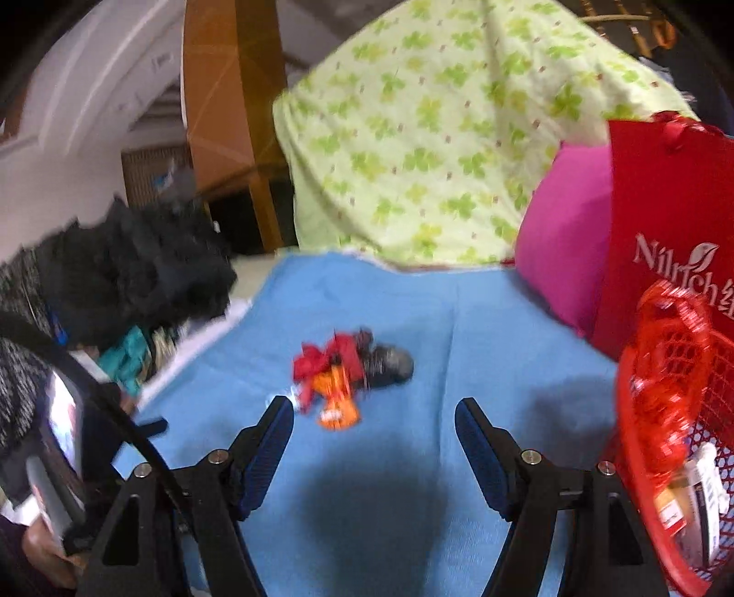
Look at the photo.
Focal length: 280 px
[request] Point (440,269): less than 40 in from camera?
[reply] yes
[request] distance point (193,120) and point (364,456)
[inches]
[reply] 56.3 in
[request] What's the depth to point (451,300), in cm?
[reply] 55.3 cm
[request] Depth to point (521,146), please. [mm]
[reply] 622 mm
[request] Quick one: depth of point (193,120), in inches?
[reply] 32.3 in
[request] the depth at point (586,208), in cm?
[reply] 32.4 cm
